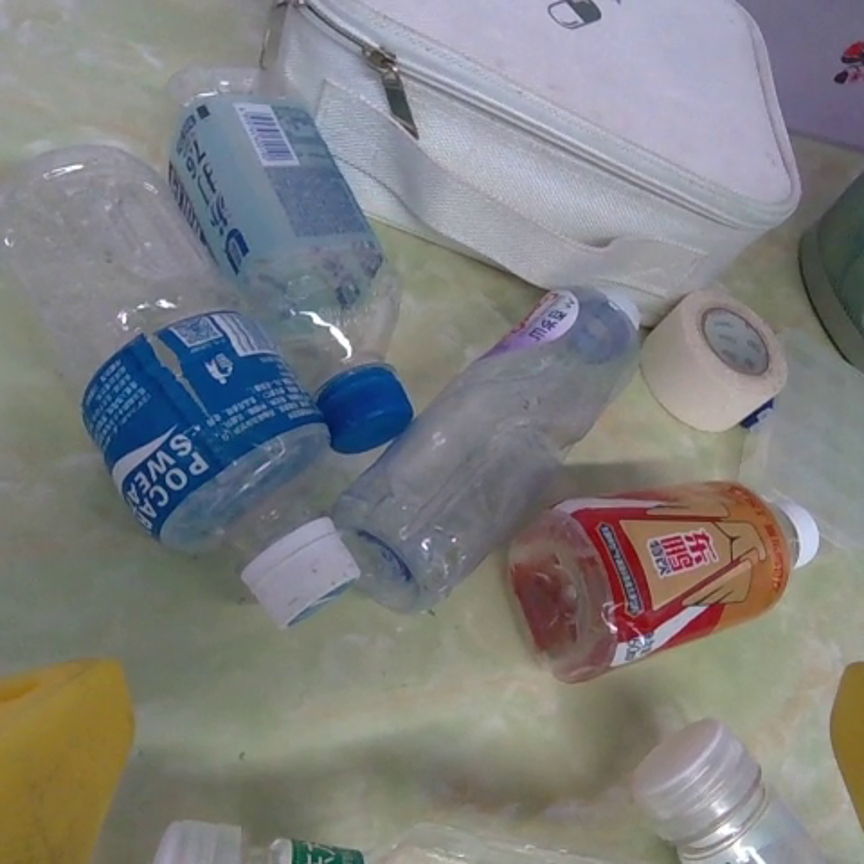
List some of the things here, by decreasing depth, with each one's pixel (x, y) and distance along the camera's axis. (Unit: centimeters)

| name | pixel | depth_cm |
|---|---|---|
| white tape roll | [711, 362] | 34.2 |
| white zippered case | [638, 146] | 29.9 |
| clear plastic bottle | [256, 180] | 25.3 |
| red labeled plastic bottle | [600, 585] | 22.9 |
| clear plastic bottle | [452, 490] | 22.6 |
| clear plastic bottle | [702, 791] | 22.1 |

